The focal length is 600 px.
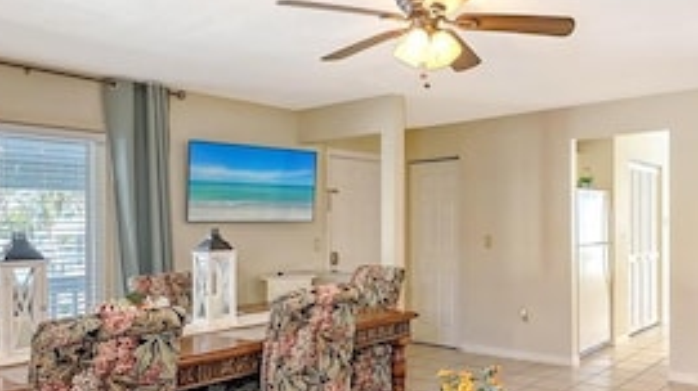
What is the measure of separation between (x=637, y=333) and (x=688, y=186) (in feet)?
8.31

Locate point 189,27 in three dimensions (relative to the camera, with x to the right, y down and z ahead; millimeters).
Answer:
(-766, -878, 3575)

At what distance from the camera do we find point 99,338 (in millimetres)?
2244

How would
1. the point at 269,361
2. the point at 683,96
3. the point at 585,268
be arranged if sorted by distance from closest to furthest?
the point at 269,361 < the point at 683,96 < the point at 585,268

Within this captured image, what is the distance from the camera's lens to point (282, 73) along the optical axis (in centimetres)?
448

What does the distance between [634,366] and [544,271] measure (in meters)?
1.17

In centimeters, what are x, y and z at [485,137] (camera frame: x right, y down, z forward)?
(139, -56, 582)

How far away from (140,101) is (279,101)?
1.06m

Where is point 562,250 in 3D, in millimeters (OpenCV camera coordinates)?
(1964, 505, 5159)

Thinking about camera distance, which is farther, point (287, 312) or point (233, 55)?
point (233, 55)

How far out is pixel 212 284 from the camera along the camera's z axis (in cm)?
363

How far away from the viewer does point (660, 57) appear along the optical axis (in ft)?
11.5

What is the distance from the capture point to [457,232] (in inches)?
242

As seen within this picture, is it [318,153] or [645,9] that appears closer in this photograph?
[645,9]

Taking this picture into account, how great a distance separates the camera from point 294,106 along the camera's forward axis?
5733 millimetres

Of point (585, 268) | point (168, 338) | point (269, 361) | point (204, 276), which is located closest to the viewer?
point (168, 338)

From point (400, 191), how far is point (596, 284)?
2297mm

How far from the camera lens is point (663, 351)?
5343 millimetres

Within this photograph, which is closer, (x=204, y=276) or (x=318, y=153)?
(x=204, y=276)

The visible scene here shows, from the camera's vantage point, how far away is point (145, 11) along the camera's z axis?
3.36m

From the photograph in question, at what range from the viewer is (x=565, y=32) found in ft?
7.58

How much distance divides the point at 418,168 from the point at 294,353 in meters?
3.99

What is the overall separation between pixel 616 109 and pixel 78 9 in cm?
375
